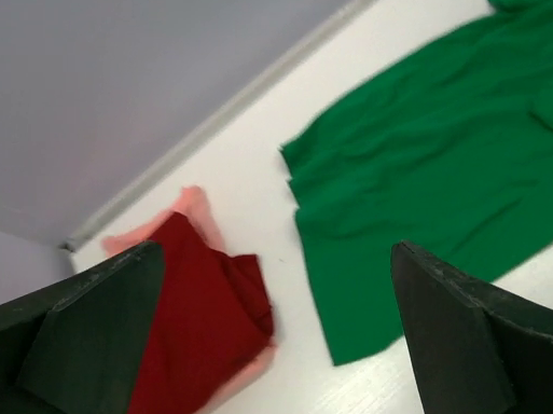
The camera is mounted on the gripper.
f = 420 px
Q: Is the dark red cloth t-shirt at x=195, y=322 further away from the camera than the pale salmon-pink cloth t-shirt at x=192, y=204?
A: no
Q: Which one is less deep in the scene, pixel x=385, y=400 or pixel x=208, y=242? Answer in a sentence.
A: Comparing pixel x=385, y=400 with pixel x=208, y=242, the nearer to the camera is pixel x=385, y=400.
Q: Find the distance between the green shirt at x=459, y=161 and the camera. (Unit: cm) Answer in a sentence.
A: The green shirt at x=459, y=161 is at a depth of 51.2 centimeters.
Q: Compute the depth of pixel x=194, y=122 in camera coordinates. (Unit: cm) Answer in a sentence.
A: Pixel x=194, y=122 sits 69.7 centimeters from the camera.
